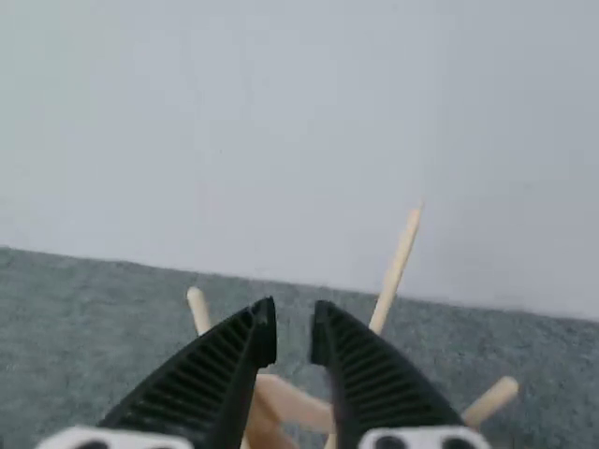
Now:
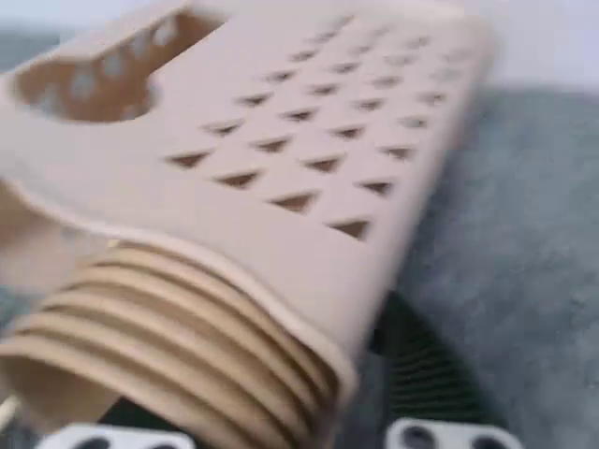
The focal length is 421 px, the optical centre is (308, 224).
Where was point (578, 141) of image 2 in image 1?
[512, 331]
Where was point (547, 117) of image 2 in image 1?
[492, 314]
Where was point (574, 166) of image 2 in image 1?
[508, 348]
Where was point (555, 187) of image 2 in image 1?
[496, 362]
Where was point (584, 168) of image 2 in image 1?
[515, 349]
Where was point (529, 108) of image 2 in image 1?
[481, 309]
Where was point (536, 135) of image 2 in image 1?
[485, 327]
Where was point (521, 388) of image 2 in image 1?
out of view
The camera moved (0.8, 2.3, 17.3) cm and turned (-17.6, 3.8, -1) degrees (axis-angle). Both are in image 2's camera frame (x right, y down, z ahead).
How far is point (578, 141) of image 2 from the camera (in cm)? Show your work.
Match in image 1: (512, 331)
Lens distortion: small
With the camera's turn undone = (512, 331) rotated by (17.6, -3.8, 1) degrees = (472, 201)
Parallax in x = 472 - 578 = -106 px
Pixels from centre = 472 - 308 = 164 px
Depth = (focal length * move right - pixels from centre * move ahead) / parallax = (421 * 0.8 - 164 * 17.3) / (-106) = (336.8 - 2837.2) / (-106) = -2500.4 / (-106) = 23.6 cm
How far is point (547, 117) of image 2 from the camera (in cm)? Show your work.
Match in image 1: (492, 314)
Lens distortion: small
With the camera's turn undone = (492, 314) rotated by (17.6, -3.8, 1) degrees = (456, 185)
Parallax in x = 456 - 547 = -91 px
Pixels from centre = 456 - 308 = 148 px
Depth = (focal length * move right - pixels from centre * move ahead) / parallax = (421 * 0.8 - 148 * 17.3) / (-91) = (336.8 - 2560.4) / (-91) = -2223.6 / (-91) = 24.4 cm
